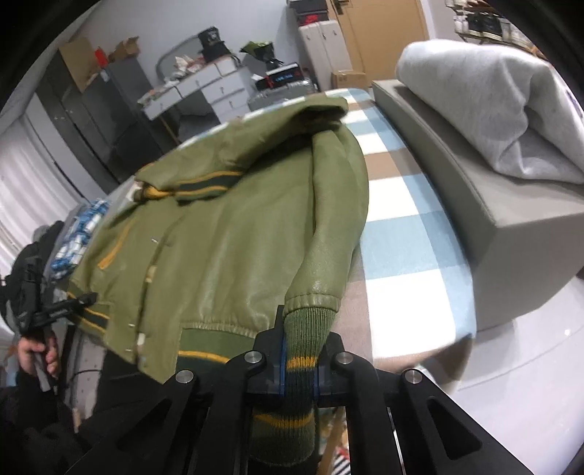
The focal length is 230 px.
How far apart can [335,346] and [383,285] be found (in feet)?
0.295

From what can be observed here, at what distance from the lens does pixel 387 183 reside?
228mm

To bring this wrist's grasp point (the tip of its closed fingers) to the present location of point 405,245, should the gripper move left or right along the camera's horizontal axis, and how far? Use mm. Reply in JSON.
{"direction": "right", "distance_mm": 90}

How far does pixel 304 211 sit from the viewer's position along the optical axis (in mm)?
203

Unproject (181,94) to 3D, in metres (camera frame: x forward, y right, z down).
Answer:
(1.266, -0.931, -1.234)

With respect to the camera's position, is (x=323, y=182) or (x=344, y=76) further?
(x=344, y=76)

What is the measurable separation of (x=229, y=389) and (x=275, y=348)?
0.098ft

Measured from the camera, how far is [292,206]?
20.9 centimetres

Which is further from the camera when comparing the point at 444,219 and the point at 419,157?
the point at 419,157

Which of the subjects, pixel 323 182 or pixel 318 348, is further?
pixel 323 182

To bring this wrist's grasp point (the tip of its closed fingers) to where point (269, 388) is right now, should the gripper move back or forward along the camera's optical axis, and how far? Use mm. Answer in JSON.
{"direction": "back", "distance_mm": 62}

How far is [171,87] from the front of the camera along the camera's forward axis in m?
1.194

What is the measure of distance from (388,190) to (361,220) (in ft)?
0.264

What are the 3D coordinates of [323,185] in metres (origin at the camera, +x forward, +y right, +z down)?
(0.179, 0.020, -0.054)

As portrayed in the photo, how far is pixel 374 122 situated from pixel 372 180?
17.4 cm

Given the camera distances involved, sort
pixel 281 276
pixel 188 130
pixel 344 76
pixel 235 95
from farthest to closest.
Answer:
pixel 188 130
pixel 235 95
pixel 344 76
pixel 281 276

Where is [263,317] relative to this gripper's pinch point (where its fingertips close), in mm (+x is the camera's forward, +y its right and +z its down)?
(19, -26, 9)

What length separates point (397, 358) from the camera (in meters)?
0.129

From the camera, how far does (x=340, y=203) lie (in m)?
0.166

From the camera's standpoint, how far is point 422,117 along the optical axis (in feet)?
0.688

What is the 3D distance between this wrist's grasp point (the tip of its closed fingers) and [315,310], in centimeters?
2.7

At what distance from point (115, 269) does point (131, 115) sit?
1973 mm

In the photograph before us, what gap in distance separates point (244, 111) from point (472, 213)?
179.2 cm

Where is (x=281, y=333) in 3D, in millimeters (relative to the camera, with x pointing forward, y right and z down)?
(98, -8, 37)

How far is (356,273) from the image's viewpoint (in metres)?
0.177

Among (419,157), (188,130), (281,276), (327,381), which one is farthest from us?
(188,130)

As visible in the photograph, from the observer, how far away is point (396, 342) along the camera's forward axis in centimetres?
13.6
